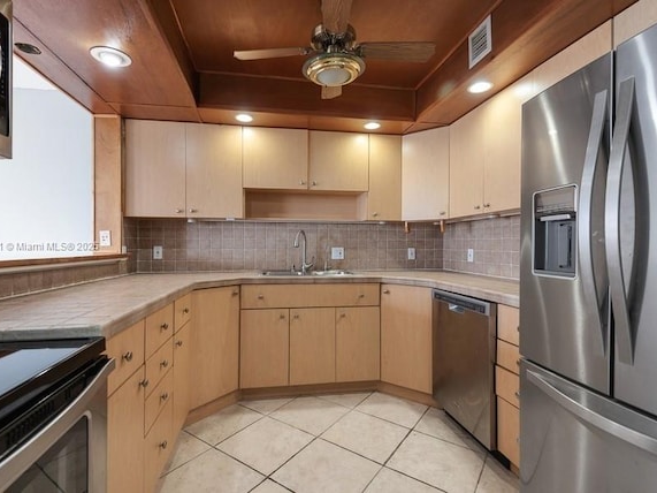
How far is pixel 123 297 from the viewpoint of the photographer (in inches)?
55.6

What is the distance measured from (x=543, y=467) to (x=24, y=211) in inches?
113

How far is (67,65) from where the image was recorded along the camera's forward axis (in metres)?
1.75

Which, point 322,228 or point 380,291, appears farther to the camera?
point 322,228

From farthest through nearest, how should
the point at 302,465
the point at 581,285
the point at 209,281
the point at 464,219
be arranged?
the point at 464,219 → the point at 209,281 → the point at 302,465 → the point at 581,285

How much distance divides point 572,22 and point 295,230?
2.19 m

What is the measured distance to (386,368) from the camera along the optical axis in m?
2.51

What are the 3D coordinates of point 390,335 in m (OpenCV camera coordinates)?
(0.46, 0.66, 2.48)

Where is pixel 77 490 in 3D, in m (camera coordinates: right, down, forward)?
(-0.64, 0.62, 0.83)

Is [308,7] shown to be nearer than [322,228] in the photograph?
Yes

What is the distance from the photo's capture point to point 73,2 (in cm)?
131

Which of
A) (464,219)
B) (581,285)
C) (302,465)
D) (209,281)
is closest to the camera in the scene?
(581,285)

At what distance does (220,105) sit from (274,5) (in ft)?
2.70

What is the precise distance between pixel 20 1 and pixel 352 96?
189 centimetres

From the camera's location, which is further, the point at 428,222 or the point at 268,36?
the point at 428,222

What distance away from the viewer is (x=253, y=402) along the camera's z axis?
2.37 meters

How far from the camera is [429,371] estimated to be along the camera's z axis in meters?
2.31

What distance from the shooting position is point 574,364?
42.8 inches

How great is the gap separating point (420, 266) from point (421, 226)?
0.38 meters

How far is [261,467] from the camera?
1.68 meters

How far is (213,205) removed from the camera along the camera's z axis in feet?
8.49

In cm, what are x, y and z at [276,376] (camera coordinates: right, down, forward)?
(-38, 94, 239)

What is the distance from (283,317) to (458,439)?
51.8 inches
